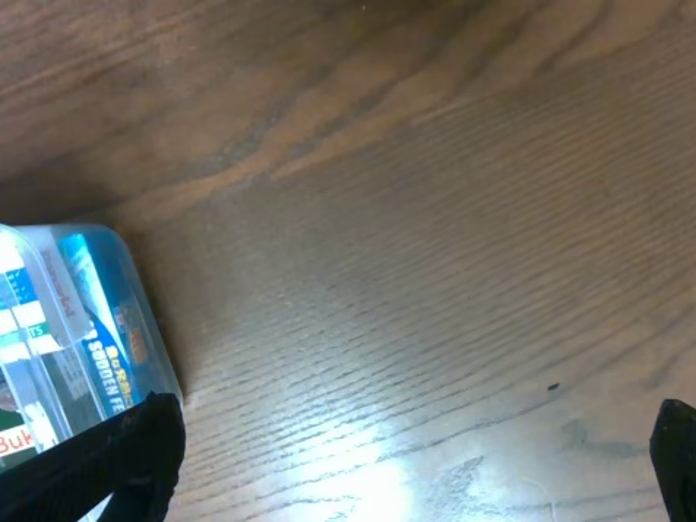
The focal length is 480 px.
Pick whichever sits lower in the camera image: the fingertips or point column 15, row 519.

point column 15, row 519

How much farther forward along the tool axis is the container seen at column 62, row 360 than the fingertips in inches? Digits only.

3.4

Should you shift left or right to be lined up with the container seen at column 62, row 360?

left

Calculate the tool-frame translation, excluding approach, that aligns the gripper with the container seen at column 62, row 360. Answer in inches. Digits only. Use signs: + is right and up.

[-5.8, -1.9]

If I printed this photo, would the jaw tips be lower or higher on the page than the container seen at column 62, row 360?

lower

